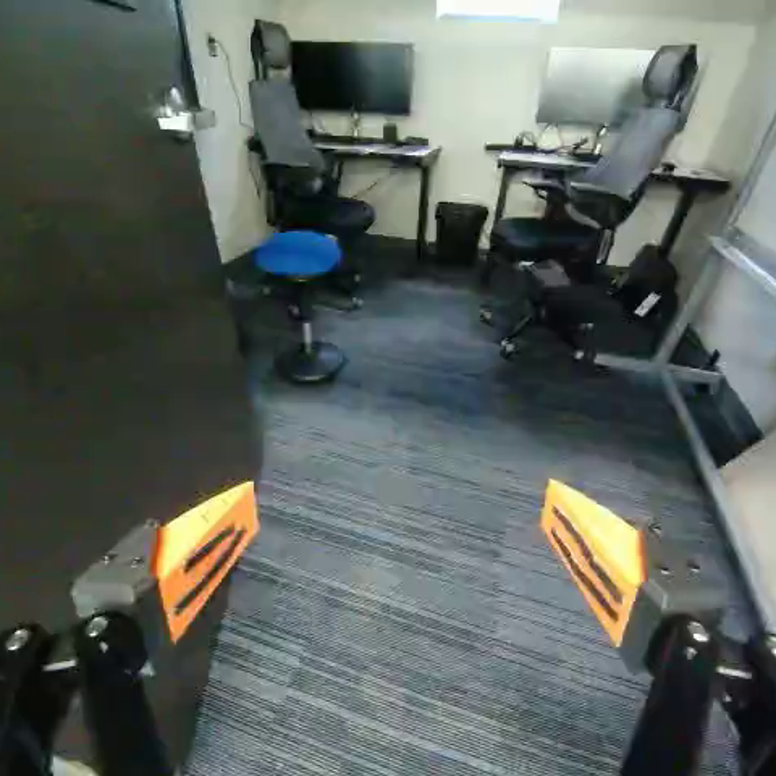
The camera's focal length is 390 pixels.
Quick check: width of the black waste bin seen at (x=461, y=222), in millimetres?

312 millimetres

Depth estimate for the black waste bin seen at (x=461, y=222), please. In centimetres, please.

277.6 centimetres

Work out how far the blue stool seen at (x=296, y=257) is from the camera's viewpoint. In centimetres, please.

139.9 centimetres

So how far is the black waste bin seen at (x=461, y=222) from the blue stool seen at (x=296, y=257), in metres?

1.800 metres

